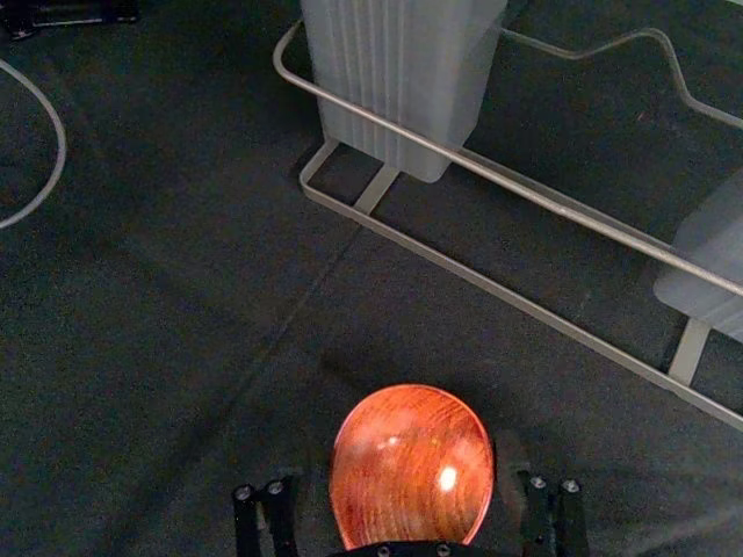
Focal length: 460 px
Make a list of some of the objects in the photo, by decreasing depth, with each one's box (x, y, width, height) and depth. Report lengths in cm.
1. metal wire rack: [273, 20, 470, 412], 20.0 cm
2. translucent plastic container: [302, 0, 205, 182], 14.3 cm
3. translucent plastic container: [654, 169, 89, 173], 14.1 cm

